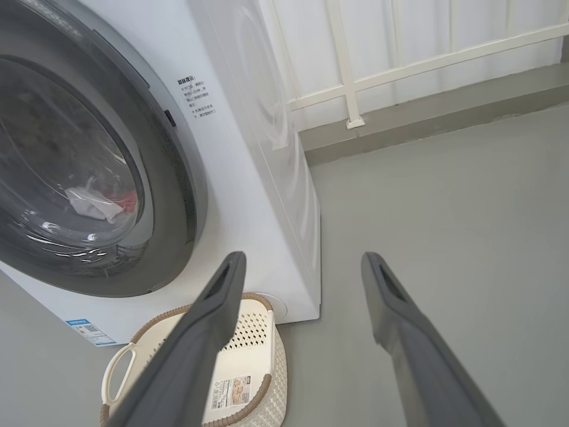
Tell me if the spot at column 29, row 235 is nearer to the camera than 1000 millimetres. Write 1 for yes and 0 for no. 1
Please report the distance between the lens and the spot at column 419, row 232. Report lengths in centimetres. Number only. 69.9
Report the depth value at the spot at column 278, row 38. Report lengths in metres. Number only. 1.050
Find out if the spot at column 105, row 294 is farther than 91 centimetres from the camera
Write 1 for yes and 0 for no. 0
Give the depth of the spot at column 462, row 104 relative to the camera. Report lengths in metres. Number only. 1.010
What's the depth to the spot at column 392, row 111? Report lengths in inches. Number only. 46.3
